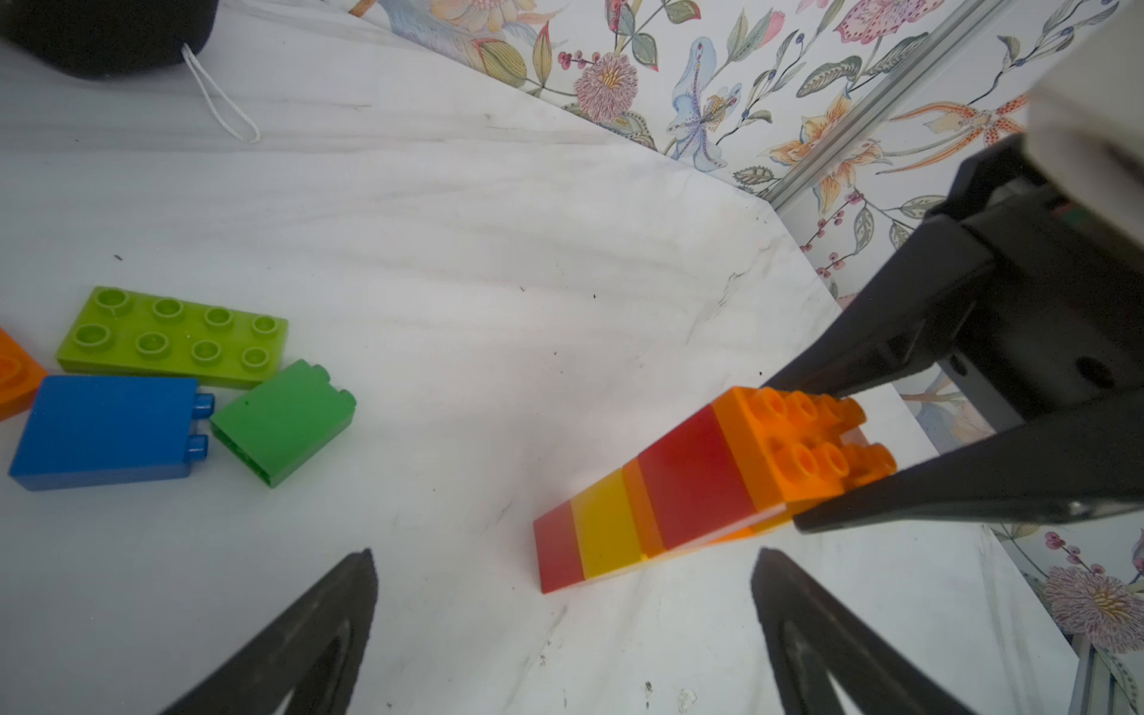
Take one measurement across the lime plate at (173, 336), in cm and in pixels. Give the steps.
Physical size ≈ 3.2 cm
Edges: (168, 376), (176, 299)
Size in the image = √((176 - 168)² + (376 - 299)²) = 77 px
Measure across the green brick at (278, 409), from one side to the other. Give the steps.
Physical size ≈ 3.4 cm
Edges: (258, 385), (315, 453)
Size in the image = √((315 - 258)² + (453 - 385)²) = 89 px
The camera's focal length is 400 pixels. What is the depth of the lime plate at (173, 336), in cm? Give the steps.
Depth = focal length × physical size / size in the image = 400 × 3.2 / 77 = 16.6 cm
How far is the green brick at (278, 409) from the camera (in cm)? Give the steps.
Depth = focal length × physical size / size in the image = 400 × 3.4 / 89 = 15.3 cm
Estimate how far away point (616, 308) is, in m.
0.339
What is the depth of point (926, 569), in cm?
38.9
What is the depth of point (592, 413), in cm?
26.7
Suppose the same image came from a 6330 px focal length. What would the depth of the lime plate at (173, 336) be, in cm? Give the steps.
Depth = focal length × physical size / size in the image = 6330 × 3.2 / 77 = 263.1 cm
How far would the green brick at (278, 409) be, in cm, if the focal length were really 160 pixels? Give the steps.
Depth = focal length × physical size / size in the image = 160 × 3.4 / 89 = 6.1 cm
